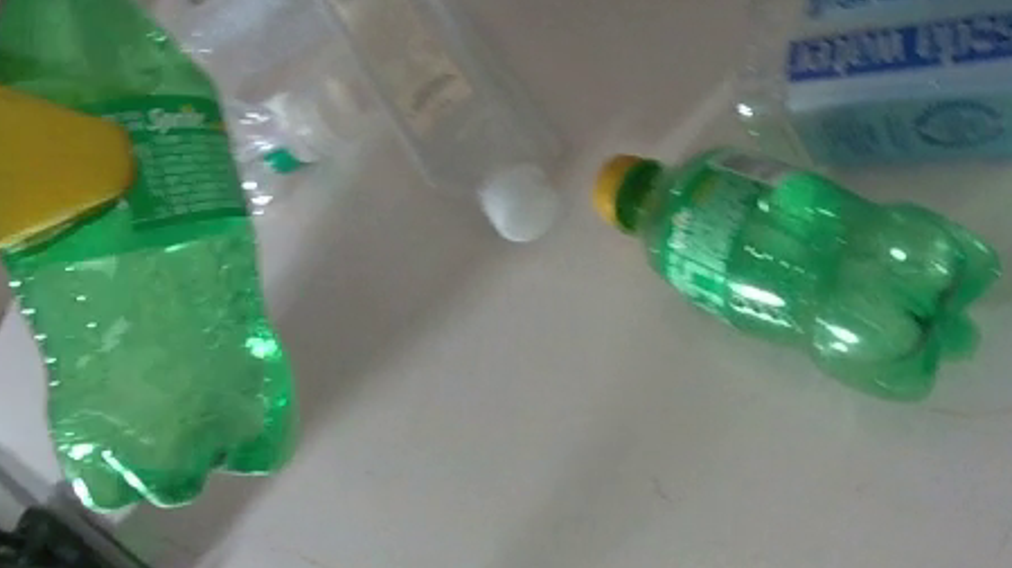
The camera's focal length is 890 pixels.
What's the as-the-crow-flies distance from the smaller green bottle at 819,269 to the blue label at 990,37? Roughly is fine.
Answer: Somewhere around 9 centimeters.
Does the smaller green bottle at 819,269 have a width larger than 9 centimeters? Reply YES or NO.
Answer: NO
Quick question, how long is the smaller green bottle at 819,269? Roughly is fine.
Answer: My estimate is 16 centimeters.
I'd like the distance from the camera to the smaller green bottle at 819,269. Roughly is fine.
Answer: I'd estimate 28 centimeters.
